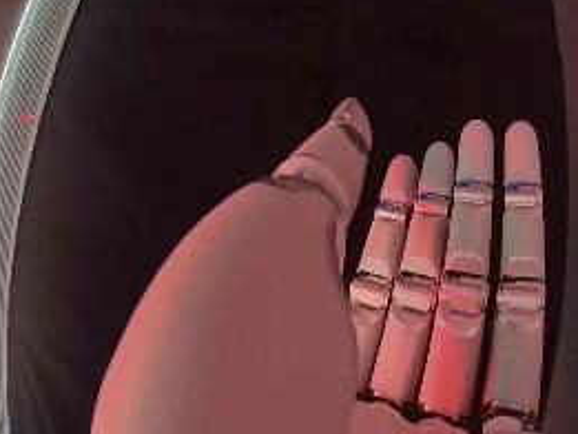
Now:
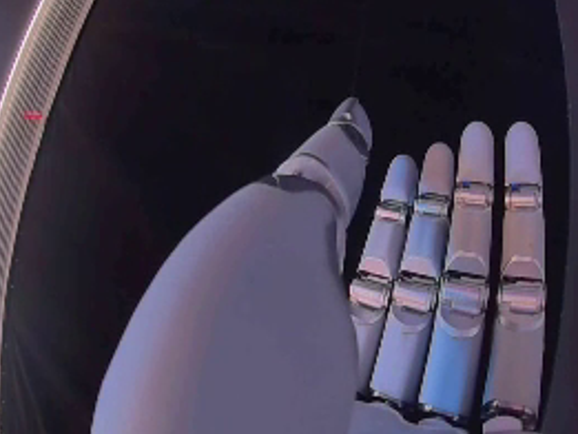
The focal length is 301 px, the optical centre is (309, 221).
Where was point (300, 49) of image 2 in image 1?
[289, 22]
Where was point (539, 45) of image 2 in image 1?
[530, 0]
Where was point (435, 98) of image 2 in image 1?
[427, 58]
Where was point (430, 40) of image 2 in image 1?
[420, 2]
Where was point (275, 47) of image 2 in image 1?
[265, 22]
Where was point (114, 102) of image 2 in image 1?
[106, 94]
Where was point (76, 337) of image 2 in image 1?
[79, 333]
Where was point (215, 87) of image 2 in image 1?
[207, 67]
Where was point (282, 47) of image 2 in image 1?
[272, 21]
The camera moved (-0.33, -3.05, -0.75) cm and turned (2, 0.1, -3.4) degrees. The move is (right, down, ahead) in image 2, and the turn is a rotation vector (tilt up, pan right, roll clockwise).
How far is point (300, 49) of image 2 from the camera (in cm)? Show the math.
Same point in image 1: (289, 22)
Lens distortion: too large to triangulate
Depth ≈ 68.6 cm
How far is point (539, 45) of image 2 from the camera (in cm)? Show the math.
Same point in image 1: (530, 0)
Lens distortion: too large to triangulate
Depth ≈ 52.0 cm
